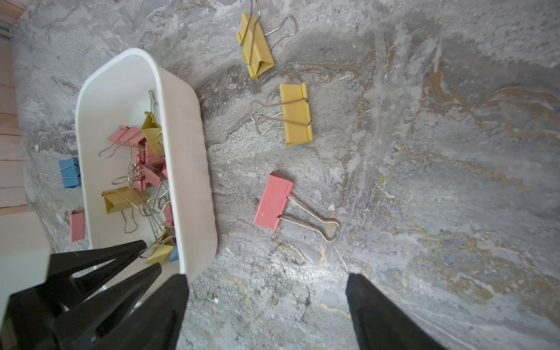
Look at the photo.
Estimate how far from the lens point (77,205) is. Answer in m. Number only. 0.390
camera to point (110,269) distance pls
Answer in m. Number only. 0.194
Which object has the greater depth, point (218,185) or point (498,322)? point (218,185)
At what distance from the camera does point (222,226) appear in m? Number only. 0.237
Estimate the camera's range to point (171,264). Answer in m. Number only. 0.250
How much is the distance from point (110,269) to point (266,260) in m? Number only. 0.156
